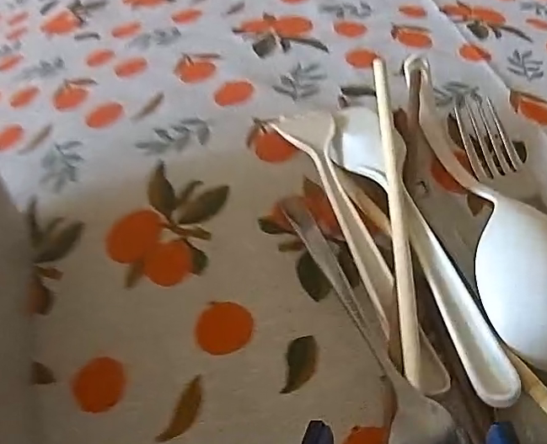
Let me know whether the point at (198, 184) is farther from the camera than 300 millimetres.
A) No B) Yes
A
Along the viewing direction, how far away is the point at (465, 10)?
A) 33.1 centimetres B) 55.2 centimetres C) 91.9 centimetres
A
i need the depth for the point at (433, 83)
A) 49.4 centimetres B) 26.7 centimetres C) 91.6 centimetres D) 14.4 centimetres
B
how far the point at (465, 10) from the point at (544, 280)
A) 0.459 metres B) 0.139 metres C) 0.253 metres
C
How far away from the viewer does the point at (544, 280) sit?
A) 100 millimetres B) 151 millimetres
B
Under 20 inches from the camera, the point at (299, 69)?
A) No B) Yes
B
